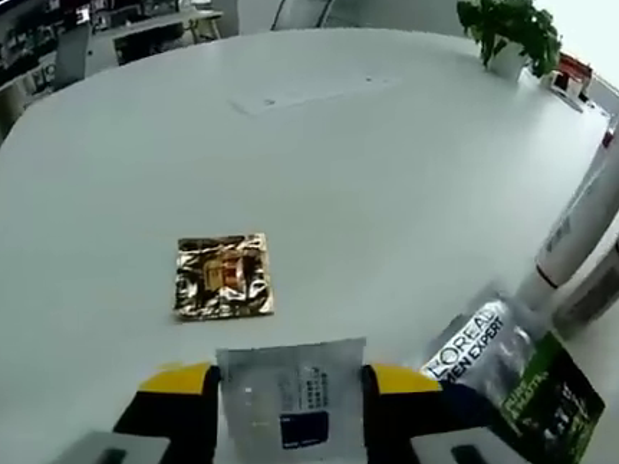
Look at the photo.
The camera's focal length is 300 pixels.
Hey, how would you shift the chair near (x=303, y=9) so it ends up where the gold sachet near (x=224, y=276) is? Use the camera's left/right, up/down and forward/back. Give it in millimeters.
left: 128 / down: 885 / back: 750
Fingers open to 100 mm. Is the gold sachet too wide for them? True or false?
False.
